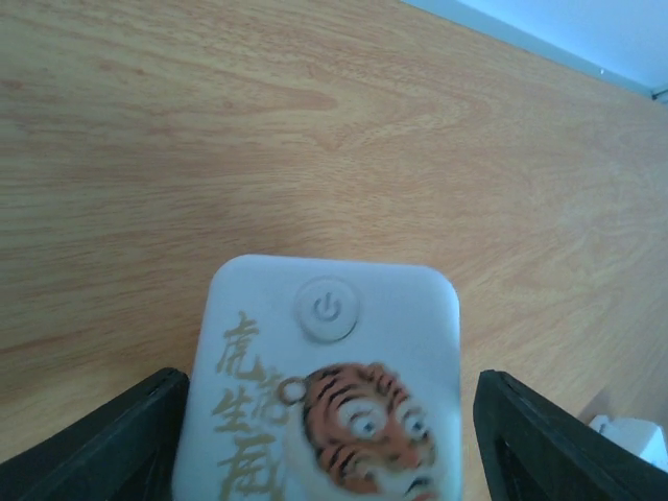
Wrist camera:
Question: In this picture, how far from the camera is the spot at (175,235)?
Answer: 5.1 in

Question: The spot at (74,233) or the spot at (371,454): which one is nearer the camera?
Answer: The spot at (371,454)

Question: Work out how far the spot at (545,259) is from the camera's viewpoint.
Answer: 11.6 in

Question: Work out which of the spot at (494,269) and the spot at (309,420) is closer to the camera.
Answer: The spot at (309,420)

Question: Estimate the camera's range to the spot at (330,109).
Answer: 7.2 in

